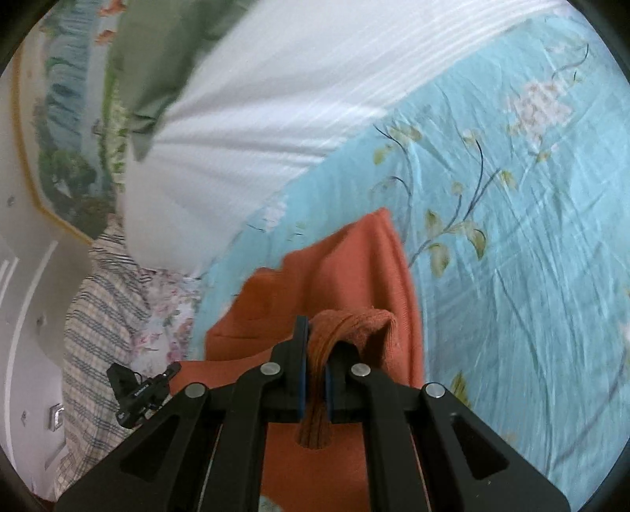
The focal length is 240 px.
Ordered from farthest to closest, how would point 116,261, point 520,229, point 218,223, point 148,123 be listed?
point 116,261 > point 218,223 > point 148,123 > point 520,229

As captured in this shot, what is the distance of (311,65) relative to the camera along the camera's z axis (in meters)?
0.24

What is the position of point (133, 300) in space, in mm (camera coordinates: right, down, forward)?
(-651, 133, 708)

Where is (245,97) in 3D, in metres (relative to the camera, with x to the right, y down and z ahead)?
(-0.097, -0.241, 0.282)

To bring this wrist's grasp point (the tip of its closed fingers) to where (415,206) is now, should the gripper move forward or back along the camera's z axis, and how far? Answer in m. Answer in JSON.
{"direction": "forward", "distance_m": 0.067}

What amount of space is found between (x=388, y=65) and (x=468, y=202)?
22.2 centimetres

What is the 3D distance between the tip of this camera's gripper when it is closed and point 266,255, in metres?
0.29

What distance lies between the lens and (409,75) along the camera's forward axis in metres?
0.23

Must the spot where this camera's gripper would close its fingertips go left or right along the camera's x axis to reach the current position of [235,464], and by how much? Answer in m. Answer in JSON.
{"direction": "left", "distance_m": 0.019}

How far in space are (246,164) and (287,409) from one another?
39.5 centimetres

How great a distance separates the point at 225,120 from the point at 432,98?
0.29m

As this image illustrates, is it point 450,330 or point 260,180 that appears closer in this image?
point 450,330

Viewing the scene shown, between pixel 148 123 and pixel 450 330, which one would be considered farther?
pixel 148 123

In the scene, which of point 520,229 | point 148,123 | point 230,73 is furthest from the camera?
point 148,123

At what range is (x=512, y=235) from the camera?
117 mm

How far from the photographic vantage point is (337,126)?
0.31 m

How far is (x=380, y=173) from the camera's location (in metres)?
0.24

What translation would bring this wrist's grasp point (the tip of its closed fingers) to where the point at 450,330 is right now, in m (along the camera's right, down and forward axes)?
(0.091, 0.008, 0.011)

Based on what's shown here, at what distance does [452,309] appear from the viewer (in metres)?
0.14

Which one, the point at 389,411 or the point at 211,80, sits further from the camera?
the point at 211,80

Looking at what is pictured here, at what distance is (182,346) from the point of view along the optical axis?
25.92 inches

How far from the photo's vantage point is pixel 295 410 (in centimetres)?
6.5

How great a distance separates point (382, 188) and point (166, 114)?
0.36 meters

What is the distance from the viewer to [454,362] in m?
0.13

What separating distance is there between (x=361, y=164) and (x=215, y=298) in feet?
1.52

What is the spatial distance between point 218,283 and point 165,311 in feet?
1.00

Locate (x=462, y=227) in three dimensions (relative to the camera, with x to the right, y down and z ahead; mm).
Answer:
(109, -26, 153)
